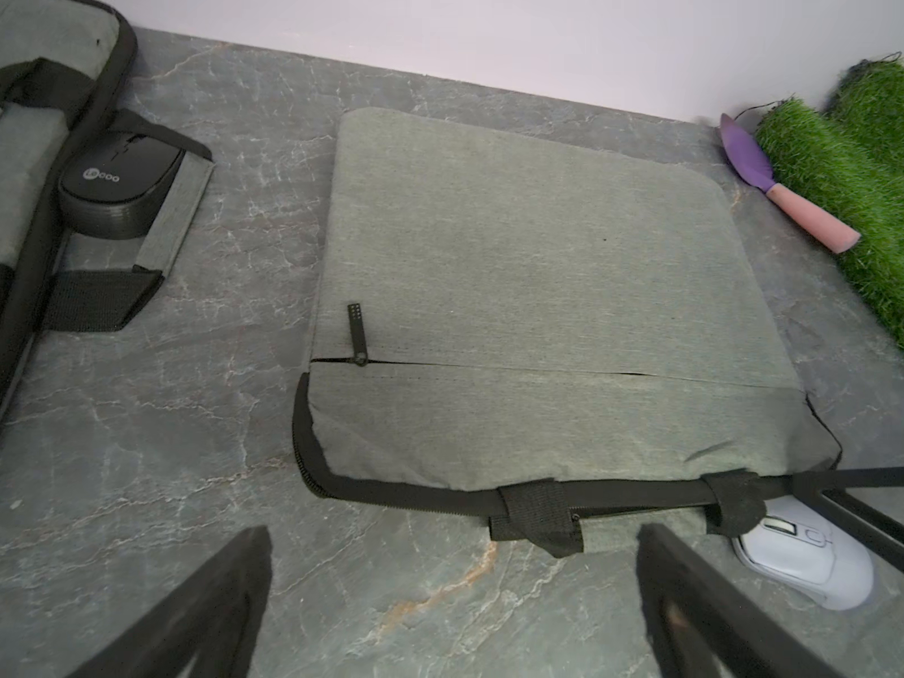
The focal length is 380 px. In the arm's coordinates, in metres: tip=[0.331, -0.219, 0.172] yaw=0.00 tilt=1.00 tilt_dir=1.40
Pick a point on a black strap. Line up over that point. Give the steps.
Black strap: at (95, 300)
Going straight down, the gripper lands at: (381, 555)
Gap right in the picture ≈ -0.193 m
Gap up in the picture ≈ 0.135 m
Picture right, in the arm's axes = (cos(yaw), sin(yaw)) = (cos(0.00), sin(0.00)) = (1.000, 0.000)
Picture up, in the arm's axes = (-sin(yaw), cos(yaw)) = (0.000, 1.000)
Move = gap right × picture right + gap up × picture up = -0.193 × (1.000, 0.000) + 0.135 × (0.000, 1.000) = (-0.193, 0.135) m
Target = tip + move = (0.331, -0.219) + (-0.193, 0.135) = (0.138, -0.084) m
Distance to move = √((-0.193)² + 0.135²) = 0.236 m
Lined up before the move (within 0.02 m)? 0.236 ≥ 0.02, so no
